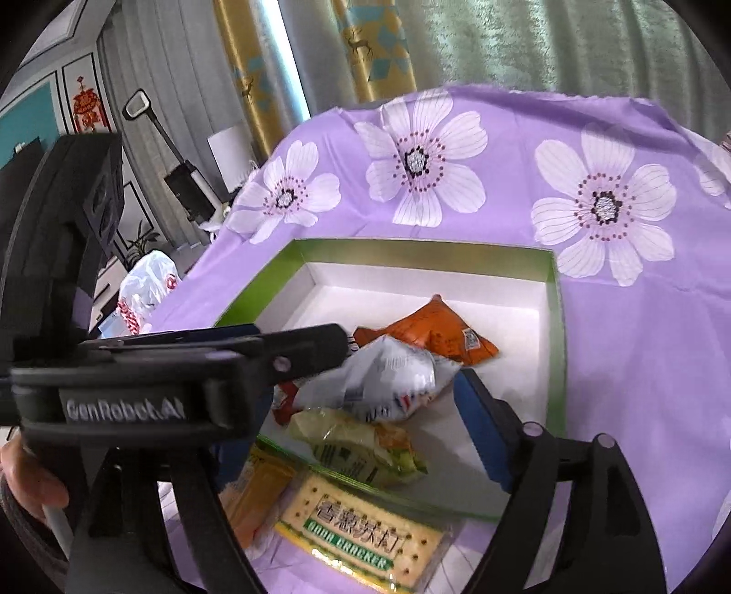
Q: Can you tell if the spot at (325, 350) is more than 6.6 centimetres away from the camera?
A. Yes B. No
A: A.
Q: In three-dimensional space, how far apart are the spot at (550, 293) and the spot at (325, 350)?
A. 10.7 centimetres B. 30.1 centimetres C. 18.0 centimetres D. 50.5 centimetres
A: C.
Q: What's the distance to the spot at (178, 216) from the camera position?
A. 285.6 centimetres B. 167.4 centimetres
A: B.
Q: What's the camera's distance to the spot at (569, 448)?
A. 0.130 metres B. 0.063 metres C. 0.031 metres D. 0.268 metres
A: B.
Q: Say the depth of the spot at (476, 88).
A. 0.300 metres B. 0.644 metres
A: A.
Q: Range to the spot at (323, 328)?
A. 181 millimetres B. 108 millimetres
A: B.
